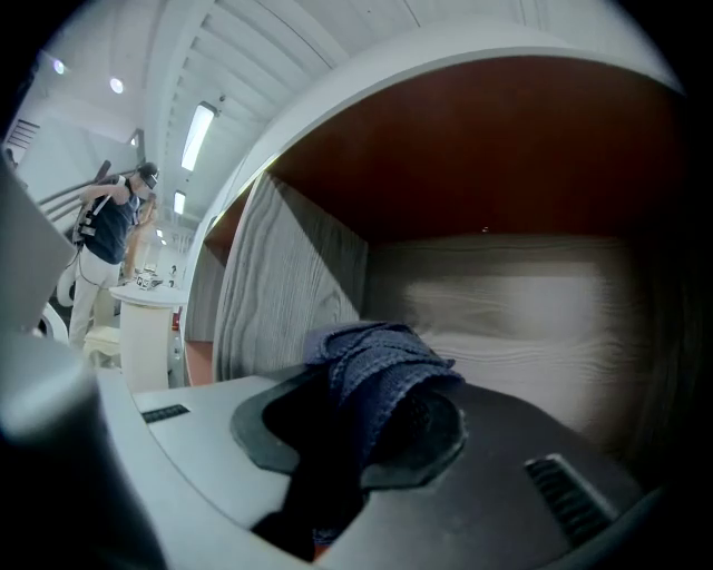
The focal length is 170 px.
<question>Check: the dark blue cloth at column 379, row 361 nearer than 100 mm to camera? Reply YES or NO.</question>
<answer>YES</answer>
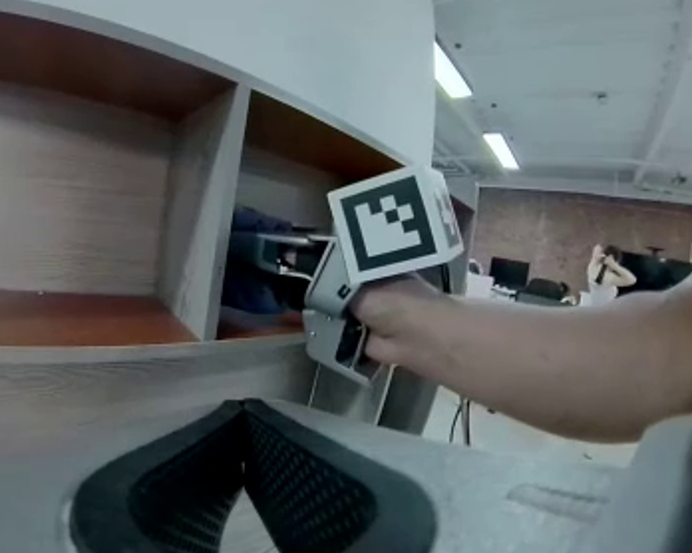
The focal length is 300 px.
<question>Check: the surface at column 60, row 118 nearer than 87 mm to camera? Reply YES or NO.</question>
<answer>NO</answer>
